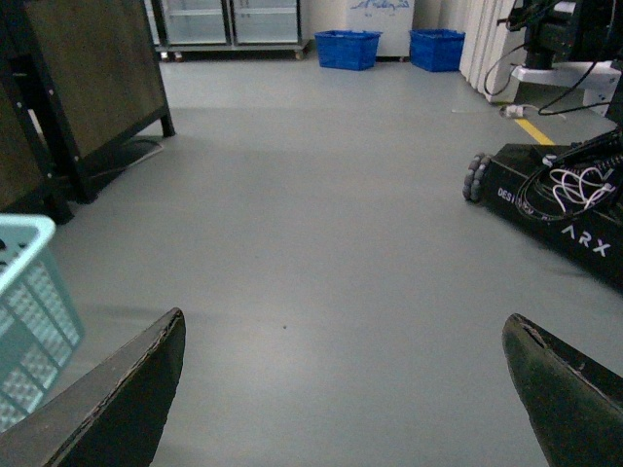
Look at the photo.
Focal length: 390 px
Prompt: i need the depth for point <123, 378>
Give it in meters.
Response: 0.072 m

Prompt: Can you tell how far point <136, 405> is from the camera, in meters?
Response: 0.076 m

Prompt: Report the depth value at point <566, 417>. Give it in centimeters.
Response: 7.8 cm

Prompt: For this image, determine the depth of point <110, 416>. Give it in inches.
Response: 2.7 in

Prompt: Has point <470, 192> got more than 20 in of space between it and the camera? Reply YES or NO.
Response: YES

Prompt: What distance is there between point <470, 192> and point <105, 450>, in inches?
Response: 48.1 in

